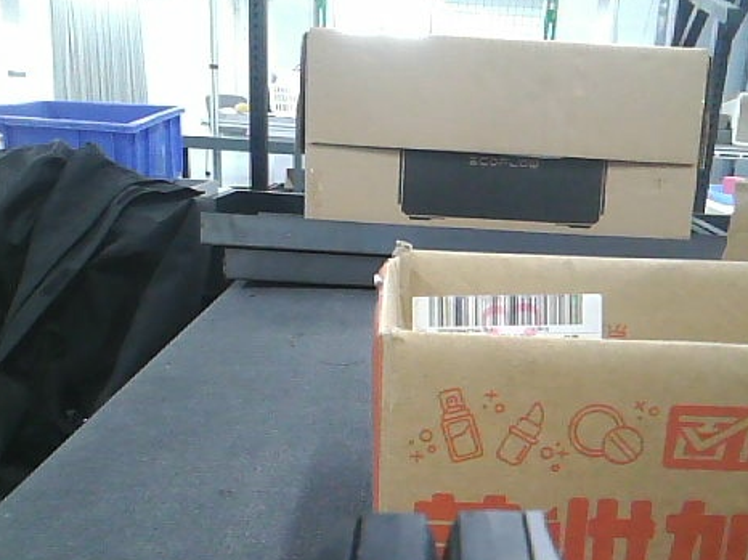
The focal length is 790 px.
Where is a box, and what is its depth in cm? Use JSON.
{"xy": [453, 132], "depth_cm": 91.6}
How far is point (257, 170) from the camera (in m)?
1.684
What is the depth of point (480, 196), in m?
0.936
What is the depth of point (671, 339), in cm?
40.9
